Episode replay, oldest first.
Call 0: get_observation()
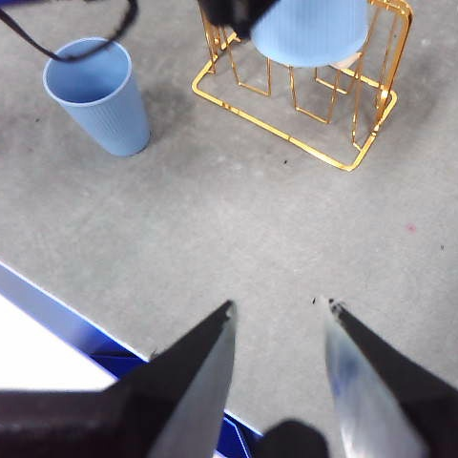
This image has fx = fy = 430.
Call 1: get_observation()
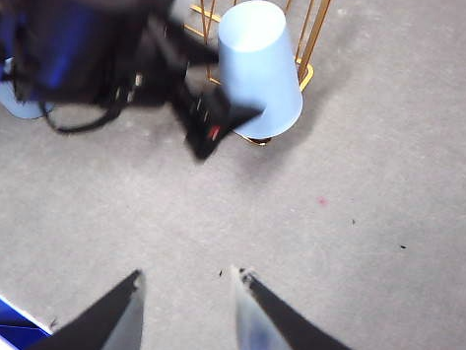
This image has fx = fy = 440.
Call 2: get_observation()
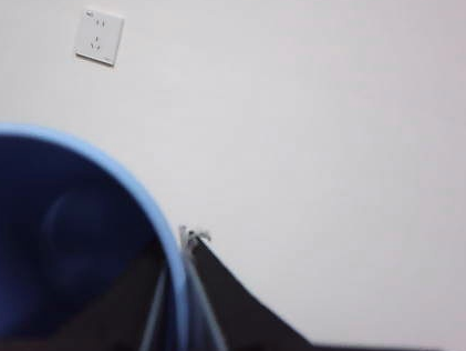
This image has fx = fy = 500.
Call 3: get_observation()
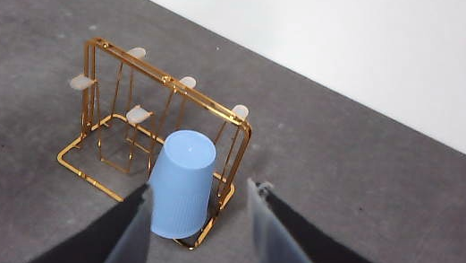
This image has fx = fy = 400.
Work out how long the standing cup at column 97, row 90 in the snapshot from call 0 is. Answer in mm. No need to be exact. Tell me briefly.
around 99 millimeters
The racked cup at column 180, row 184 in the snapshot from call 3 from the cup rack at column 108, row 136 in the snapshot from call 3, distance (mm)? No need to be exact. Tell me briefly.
Around 228 millimeters, point to point.
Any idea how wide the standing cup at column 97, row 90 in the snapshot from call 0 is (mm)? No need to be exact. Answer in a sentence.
My estimate is 70 millimeters.
